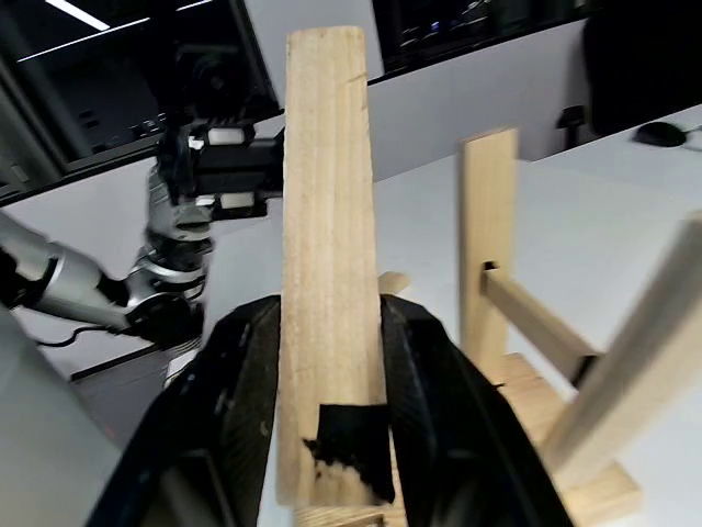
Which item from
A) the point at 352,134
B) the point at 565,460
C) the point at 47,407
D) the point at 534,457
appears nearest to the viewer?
the point at 534,457

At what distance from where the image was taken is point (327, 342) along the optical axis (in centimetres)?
9.4

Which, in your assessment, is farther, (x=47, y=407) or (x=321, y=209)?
(x=47, y=407)

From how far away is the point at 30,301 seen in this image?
33.2 cm

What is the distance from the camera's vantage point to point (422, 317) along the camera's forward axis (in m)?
0.079

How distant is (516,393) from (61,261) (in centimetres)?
45.6

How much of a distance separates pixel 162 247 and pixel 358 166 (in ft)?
1.070

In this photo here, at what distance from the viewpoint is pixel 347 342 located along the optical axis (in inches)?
3.70

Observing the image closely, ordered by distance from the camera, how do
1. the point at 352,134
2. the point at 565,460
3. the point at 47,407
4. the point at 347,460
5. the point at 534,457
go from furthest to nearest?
the point at 47,407 > the point at 565,460 > the point at 352,134 > the point at 347,460 > the point at 534,457

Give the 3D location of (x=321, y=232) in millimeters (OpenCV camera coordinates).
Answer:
(-7, -16, 105)

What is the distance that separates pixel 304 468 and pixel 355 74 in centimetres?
12.9

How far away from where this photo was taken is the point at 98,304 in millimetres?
370

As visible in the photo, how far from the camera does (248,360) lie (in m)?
0.068

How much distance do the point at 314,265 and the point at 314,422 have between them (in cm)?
4.4

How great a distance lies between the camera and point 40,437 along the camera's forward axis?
0.948ft

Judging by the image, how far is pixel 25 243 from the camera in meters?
0.320

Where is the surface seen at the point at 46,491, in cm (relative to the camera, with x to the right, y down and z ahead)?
(-25.2, 17.7, 27.6)

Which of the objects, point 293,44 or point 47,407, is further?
point 47,407

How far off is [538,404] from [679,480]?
98 millimetres

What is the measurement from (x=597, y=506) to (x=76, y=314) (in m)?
0.490

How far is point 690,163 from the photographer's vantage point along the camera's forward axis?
1.847 feet

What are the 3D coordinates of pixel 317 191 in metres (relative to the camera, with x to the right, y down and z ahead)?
(-0.009, -0.030, 0.110)

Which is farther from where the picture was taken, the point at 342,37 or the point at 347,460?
the point at 342,37
